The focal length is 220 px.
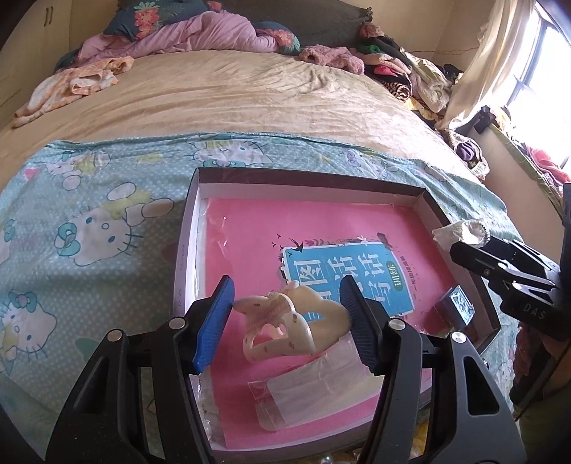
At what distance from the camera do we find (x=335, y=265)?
0.199 metres

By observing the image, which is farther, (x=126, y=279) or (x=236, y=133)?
(x=236, y=133)

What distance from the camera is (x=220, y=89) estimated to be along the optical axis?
441 millimetres

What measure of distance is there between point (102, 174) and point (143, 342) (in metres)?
0.247

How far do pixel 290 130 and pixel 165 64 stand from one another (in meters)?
0.731

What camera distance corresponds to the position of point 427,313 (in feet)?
0.607

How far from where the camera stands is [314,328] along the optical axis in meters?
0.092

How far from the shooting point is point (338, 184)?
0.795 ft

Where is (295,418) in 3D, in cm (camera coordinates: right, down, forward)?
(0.7, 12.2, 10.8)

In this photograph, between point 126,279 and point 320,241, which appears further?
point 320,241

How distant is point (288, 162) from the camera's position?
28.8cm

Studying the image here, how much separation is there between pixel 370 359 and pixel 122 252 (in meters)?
0.191

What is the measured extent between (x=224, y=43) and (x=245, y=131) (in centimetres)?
104.4

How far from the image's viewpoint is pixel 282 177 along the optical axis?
0.221 meters

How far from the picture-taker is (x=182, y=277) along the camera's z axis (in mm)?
133

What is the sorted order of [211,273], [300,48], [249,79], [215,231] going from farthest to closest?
[300,48]
[249,79]
[215,231]
[211,273]

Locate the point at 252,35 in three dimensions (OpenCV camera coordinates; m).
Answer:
(-0.187, -1.102, 0.881)
